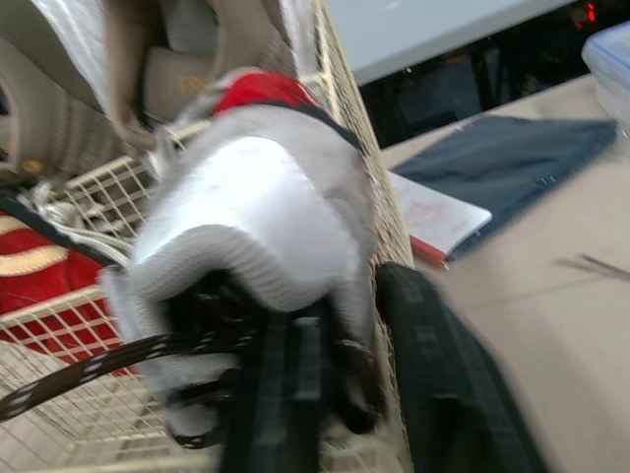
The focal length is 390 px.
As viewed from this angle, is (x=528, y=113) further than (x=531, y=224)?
Yes

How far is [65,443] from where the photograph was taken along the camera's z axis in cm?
24.8

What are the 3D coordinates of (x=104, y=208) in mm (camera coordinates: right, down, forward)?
(-125, -19, 226)

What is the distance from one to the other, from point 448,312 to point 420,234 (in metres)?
0.264

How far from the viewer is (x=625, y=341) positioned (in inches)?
8.17

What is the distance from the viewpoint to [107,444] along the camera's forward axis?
25.7cm

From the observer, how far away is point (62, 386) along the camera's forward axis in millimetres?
66

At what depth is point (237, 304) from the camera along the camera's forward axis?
6.9 cm

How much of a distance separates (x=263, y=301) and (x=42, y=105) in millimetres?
215

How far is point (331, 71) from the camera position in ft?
0.518

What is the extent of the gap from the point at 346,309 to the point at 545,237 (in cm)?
27.9

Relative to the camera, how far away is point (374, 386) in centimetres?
7.7

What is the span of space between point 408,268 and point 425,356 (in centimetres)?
2.3

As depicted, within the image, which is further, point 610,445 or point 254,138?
point 610,445

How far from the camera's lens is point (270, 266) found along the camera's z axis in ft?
0.205

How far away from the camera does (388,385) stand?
0.084 m

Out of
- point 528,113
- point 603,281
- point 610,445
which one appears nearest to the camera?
point 610,445

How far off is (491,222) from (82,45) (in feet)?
0.990

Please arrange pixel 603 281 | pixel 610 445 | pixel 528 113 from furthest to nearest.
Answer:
pixel 528 113
pixel 603 281
pixel 610 445

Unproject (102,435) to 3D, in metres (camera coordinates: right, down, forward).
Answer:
(-0.145, 0.133, 0.260)

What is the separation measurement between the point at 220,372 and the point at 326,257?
3.0cm

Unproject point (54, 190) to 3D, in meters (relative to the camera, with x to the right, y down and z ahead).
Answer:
(-0.149, -0.028, 0.217)

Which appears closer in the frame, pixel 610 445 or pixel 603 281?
pixel 610 445
